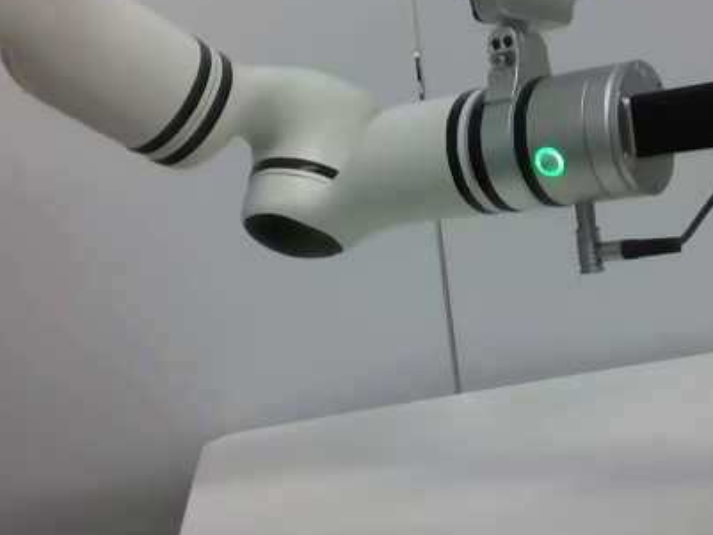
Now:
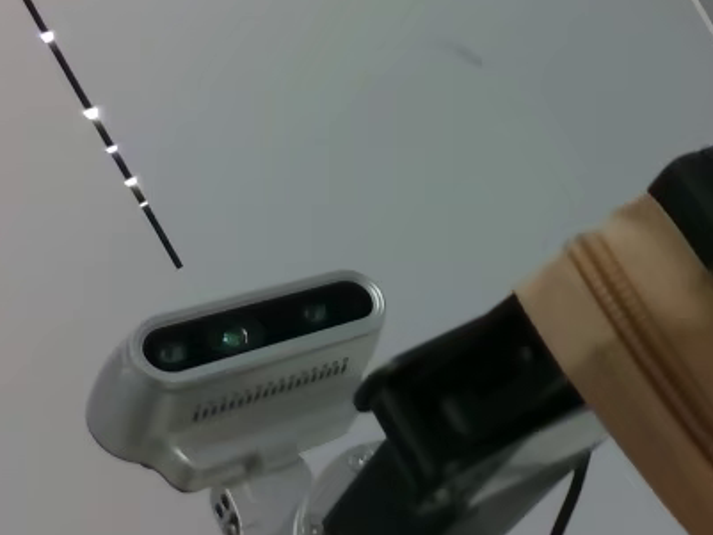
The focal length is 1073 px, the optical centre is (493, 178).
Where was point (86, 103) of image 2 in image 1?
out of view
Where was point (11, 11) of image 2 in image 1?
out of view
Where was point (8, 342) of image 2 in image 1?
out of view
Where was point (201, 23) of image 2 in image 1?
out of view
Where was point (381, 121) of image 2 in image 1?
out of view
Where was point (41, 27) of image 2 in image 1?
out of view
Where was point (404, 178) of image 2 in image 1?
out of view
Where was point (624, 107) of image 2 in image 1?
out of view
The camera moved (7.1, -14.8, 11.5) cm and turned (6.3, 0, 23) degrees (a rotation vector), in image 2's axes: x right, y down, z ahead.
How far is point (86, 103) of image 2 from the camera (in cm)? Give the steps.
Same point in image 1: out of view, so can't triangulate
Estimated depth ≈ 70.1 cm
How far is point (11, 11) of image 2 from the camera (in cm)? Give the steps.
Same point in image 1: out of view, so can't triangulate
Estimated depth ≈ 69.7 cm
